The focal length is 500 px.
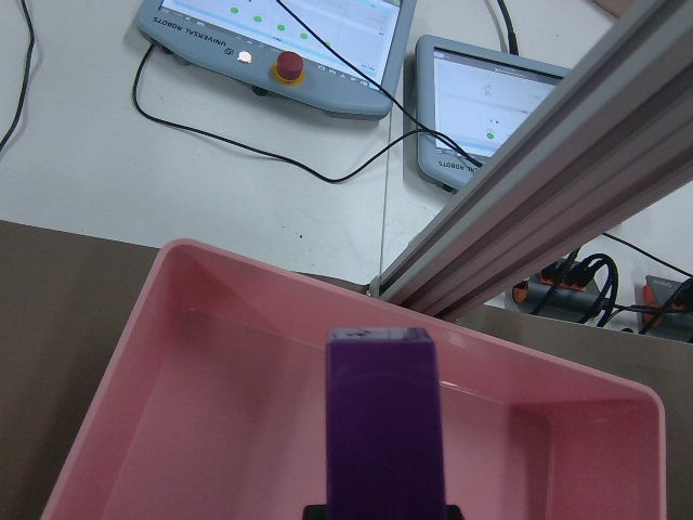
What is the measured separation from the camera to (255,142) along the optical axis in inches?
22.06

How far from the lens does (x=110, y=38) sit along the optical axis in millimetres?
564

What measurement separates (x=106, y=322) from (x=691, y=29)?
35.2cm

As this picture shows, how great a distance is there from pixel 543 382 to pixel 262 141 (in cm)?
38.5

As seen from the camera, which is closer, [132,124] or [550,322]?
[550,322]

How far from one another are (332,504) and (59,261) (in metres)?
0.31

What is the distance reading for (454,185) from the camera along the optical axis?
57.5 centimetres

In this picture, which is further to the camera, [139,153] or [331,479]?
[139,153]

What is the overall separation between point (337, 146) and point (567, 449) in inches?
15.28

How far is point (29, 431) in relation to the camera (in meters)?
0.31

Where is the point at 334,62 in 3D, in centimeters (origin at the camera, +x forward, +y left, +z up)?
(59.0, 1.5, 23.5)

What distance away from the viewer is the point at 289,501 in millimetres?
334

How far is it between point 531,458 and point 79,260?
368 millimetres

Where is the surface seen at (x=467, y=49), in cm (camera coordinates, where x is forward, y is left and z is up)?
(65.7, -15.7, 27.9)

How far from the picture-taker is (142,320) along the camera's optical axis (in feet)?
0.88

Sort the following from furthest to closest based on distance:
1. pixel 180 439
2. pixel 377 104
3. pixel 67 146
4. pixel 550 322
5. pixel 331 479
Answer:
pixel 377 104, pixel 67 146, pixel 550 322, pixel 180 439, pixel 331 479

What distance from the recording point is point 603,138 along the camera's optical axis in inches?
7.17

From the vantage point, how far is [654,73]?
0.15 meters

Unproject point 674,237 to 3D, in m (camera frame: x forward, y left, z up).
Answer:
(0.674, -0.439, 0.034)

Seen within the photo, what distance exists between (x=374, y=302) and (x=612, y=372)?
0.884ft

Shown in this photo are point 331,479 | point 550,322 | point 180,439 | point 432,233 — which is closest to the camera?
point 331,479

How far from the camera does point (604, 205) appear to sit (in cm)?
22.3

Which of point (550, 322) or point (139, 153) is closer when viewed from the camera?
point (550, 322)
